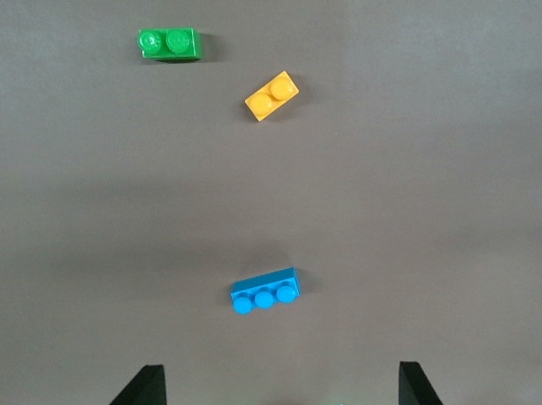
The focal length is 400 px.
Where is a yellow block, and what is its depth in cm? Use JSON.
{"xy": [280, 89], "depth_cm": 46.9}
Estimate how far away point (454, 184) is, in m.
0.569
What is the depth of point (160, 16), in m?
0.485
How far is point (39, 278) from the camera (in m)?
0.580
